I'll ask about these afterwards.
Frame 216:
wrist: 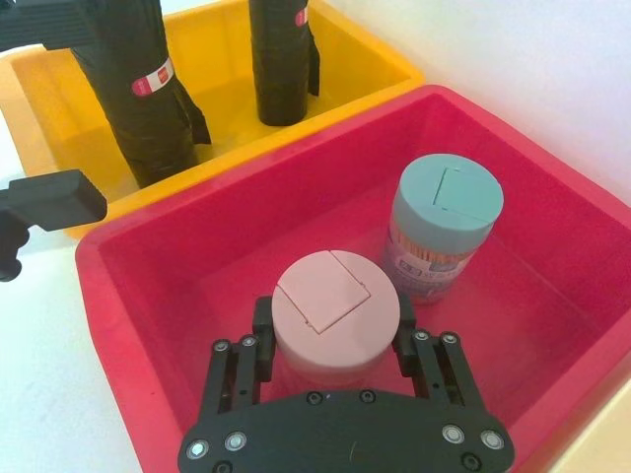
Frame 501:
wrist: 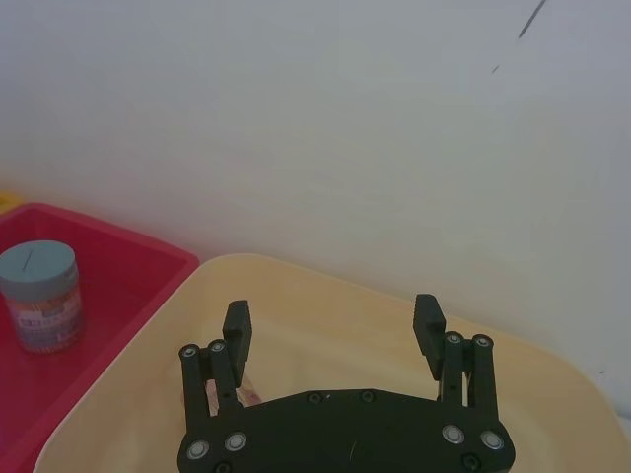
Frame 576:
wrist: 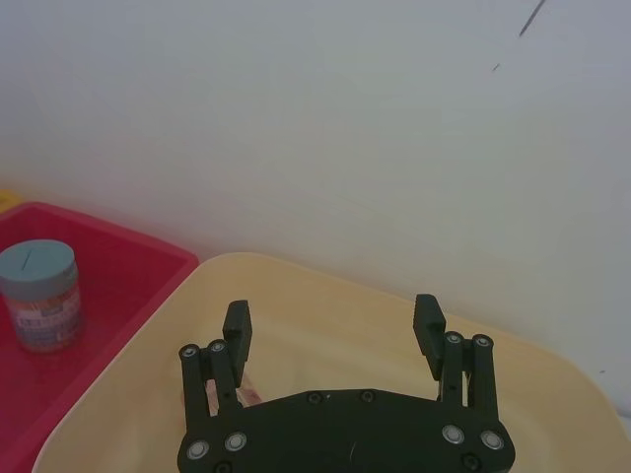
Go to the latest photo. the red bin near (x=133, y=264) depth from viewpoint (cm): 35
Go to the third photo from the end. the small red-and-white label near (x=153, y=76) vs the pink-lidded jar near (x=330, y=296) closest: pink-lidded jar
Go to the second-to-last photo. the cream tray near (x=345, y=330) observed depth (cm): 37
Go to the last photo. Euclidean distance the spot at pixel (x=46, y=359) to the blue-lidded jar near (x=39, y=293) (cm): 7
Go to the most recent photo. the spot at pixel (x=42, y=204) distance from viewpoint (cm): 35
